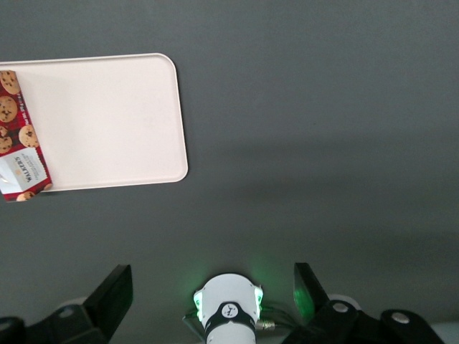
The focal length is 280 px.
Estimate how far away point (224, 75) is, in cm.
54.9
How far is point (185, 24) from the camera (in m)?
0.514
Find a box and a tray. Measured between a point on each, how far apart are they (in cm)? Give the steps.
Box: pixel (17, 135), depth ≈ 53.2 cm
Tray: pixel (107, 122), depth ≈ 57.8 cm
Offset across the image ≈ 15.8 cm
Depth offset = 57.8 − 53.2 = 4.6 cm
Straight-line distance = √(offset across the image² + depth offset²) = √(15.8² + 4.6²) = 16.5 cm
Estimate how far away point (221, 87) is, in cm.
55.6
